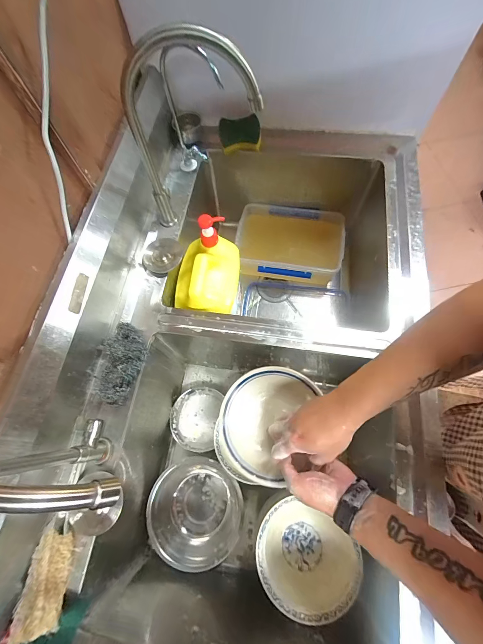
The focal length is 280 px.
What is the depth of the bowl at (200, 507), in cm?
63.4
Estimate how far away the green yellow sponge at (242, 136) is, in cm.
69.9
